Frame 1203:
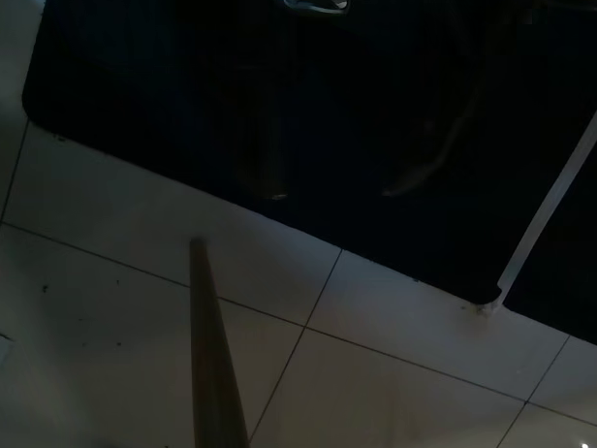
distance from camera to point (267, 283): 0.73 meters
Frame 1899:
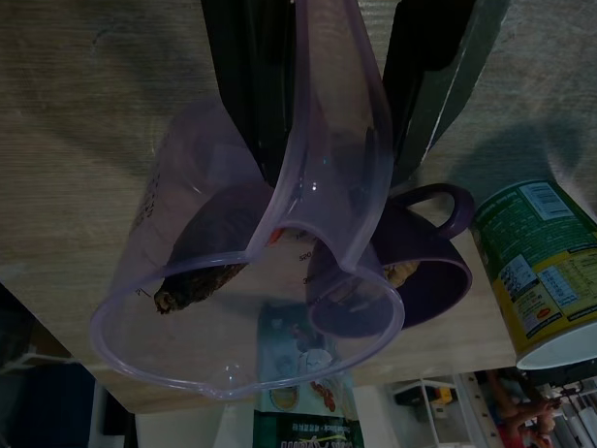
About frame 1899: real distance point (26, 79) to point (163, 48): 0.06 meters
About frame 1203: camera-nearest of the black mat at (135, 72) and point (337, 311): the black mat at (135, 72)
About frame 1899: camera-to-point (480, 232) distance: 0.27 meters
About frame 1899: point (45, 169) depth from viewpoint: 0.20 meters
